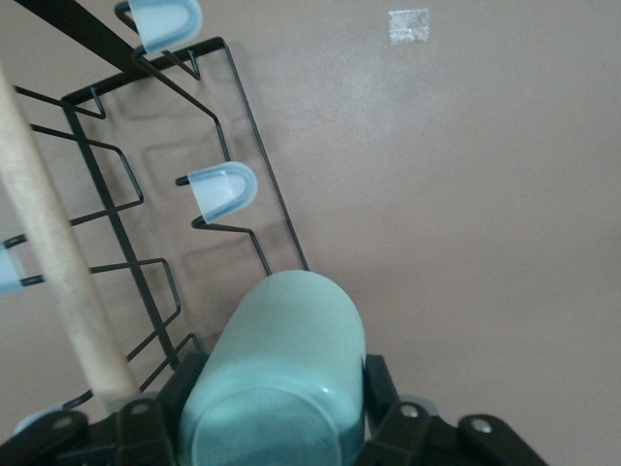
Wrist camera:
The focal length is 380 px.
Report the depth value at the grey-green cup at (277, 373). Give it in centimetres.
10.8 cm
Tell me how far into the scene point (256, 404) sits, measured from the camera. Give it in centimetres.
10.7 cm
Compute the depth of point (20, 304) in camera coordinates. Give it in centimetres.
31.1 cm
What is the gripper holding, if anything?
It appears to be holding a pale blue-green cup between its black jaws.
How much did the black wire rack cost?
The photo doesn't show what the rack cost, so I can't tell.
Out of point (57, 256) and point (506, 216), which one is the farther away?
Point (506, 216)
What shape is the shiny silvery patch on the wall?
Roughly rectangular
